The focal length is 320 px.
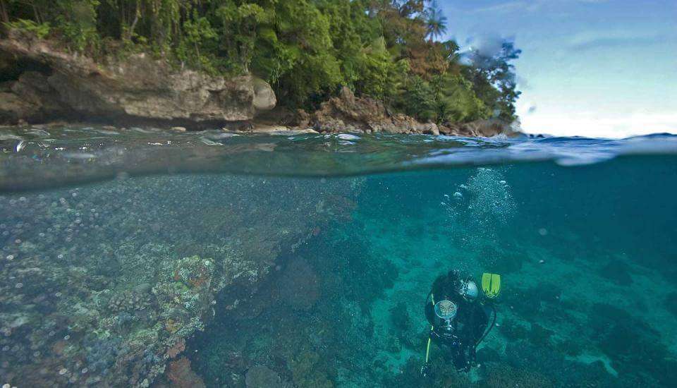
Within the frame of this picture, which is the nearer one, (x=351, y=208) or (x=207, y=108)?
(x=207, y=108)

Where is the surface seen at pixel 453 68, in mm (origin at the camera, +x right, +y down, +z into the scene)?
(10005, -10923, 27672)

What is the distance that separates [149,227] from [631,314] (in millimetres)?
21988

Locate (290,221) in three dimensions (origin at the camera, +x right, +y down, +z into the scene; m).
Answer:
(-2.56, 1.48, 16.89)

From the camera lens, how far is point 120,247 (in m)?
13.3

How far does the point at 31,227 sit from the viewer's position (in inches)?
548

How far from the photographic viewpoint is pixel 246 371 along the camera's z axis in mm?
10758

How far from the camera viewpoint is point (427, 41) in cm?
2656

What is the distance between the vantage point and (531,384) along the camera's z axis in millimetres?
10273

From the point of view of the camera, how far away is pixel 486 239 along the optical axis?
107ft

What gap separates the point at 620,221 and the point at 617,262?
12.6 feet

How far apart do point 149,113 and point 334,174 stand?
7.91 m

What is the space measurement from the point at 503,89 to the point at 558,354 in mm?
24110

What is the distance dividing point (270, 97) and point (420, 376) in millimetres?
13264

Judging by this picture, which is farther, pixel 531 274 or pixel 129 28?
pixel 531 274

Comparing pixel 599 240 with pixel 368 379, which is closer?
pixel 368 379

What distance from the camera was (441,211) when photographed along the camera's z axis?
35.8 metres

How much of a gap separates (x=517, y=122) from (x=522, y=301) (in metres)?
22.0

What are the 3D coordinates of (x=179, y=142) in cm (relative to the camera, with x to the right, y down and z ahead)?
(-528, -172, 1059)

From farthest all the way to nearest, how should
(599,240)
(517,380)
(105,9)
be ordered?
(599,240), (105,9), (517,380)

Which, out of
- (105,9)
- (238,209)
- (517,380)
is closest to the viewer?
(517,380)

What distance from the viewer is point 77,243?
44.3ft

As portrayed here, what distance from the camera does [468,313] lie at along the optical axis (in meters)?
8.83
